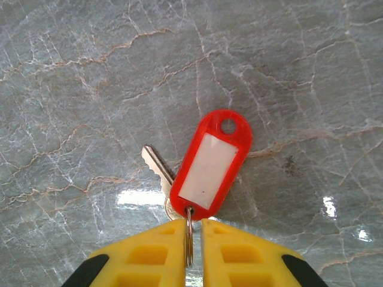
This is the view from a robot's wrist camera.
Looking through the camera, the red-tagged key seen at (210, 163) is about 9.2 centimeters away.
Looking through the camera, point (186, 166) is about 9.4 centimeters away.
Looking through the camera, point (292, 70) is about 8.0 centimeters away.
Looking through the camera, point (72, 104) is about 10.5 centimeters away.
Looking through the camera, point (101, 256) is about 6.3 centimeters away.
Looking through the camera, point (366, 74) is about 7.5 centimeters away.
